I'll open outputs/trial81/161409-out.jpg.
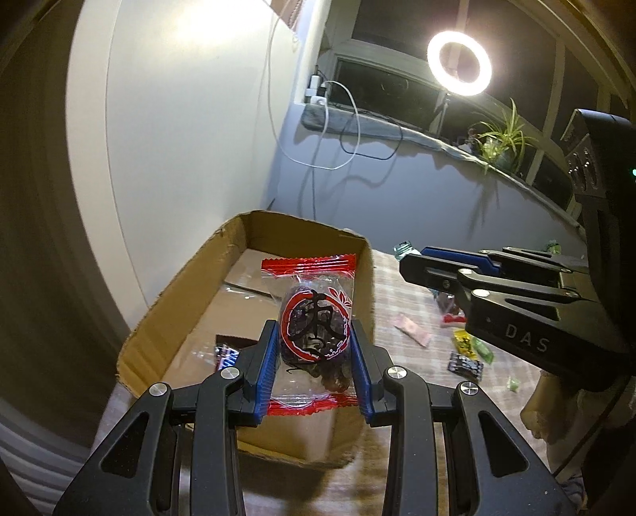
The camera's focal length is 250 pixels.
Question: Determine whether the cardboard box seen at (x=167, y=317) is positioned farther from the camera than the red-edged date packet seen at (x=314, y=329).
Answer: Yes.

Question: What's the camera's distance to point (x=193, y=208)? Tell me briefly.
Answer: The camera is separated from point (x=193, y=208) by 29 cm.

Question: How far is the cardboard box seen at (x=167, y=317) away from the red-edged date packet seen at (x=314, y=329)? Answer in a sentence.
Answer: The distance from the cardboard box seen at (x=167, y=317) to the red-edged date packet seen at (x=314, y=329) is 14 cm.

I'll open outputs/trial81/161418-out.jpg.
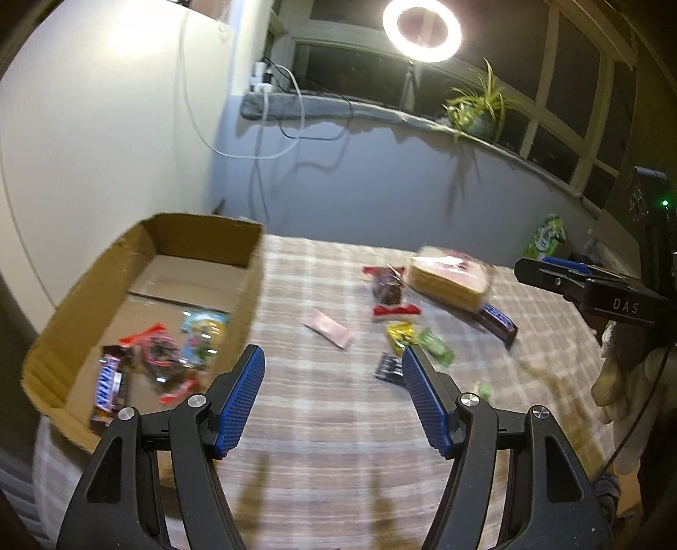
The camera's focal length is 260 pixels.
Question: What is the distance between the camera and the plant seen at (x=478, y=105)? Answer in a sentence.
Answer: The estimated depth of the plant seen at (x=478, y=105) from the camera is 55 cm.

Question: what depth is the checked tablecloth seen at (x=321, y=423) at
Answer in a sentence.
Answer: The checked tablecloth seen at (x=321, y=423) has a depth from the camera of 18 cm.

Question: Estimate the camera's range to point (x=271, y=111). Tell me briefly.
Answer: Looking through the camera, point (x=271, y=111) is about 56 cm away.

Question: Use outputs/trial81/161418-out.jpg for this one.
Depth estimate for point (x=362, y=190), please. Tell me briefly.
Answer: The range from the camera to point (x=362, y=190) is 73 cm.

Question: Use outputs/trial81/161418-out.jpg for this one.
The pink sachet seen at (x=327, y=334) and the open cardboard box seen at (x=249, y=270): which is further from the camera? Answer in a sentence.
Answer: Measured from the camera, the farther of the pink sachet seen at (x=327, y=334) and the open cardboard box seen at (x=249, y=270) is the pink sachet.

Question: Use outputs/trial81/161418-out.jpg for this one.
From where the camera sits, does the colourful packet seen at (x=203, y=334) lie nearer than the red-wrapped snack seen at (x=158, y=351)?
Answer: No.

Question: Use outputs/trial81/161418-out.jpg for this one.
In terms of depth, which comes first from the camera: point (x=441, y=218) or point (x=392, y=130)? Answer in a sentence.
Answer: The nearer to the camera, of point (x=441, y=218) and point (x=392, y=130), is point (x=392, y=130).

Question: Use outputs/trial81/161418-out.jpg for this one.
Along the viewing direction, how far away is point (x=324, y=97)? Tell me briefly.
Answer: Point (x=324, y=97) appears at a camera distance of 55 cm.

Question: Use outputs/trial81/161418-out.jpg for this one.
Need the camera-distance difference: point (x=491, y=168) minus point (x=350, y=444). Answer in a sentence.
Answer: The difference in camera distance, point (x=491, y=168) minus point (x=350, y=444), is 49 cm.

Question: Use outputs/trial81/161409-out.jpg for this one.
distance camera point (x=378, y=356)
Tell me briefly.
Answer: The photo places point (x=378, y=356) at a depth of 9 cm.

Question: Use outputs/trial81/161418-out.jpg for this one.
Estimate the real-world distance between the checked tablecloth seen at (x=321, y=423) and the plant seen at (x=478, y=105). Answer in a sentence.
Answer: The distance separating the checked tablecloth seen at (x=321, y=423) and the plant seen at (x=478, y=105) is roughly 84 cm.

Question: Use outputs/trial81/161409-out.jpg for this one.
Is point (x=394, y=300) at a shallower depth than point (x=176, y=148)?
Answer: No.

